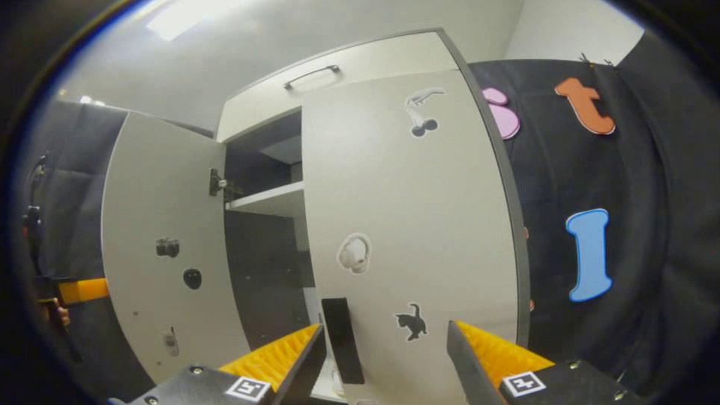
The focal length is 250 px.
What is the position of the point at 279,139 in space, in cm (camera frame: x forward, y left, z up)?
(52.7, 19.0, 17.1)

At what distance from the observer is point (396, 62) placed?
0.363 metres

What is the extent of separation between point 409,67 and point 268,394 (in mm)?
470

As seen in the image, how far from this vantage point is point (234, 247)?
1.514ft

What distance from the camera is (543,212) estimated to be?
51.3 centimetres

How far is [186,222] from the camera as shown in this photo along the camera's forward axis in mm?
355

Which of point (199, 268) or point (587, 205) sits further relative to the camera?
point (587, 205)

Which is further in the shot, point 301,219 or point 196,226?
point 301,219

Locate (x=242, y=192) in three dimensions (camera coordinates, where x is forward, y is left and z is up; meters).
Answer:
(0.522, 0.277, 0.033)

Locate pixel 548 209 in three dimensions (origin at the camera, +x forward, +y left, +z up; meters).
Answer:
(0.505, -0.505, -0.007)

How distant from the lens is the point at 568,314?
1.325ft

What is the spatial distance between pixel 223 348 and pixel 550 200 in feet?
2.845

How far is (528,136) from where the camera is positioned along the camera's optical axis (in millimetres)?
569

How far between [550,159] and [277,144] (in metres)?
0.741

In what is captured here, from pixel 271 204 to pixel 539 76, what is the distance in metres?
0.995

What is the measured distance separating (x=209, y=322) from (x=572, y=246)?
865mm

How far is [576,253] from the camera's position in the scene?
435 millimetres

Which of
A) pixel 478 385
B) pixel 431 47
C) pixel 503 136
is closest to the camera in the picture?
pixel 478 385

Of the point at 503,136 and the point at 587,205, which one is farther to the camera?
the point at 503,136

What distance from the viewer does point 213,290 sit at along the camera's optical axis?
0.367 metres

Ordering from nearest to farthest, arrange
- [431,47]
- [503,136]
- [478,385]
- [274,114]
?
1. [478,385]
2. [431,47]
3. [274,114]
4. [503,136]

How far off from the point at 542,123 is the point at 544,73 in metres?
0.300

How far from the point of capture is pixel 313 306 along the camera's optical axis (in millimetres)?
644
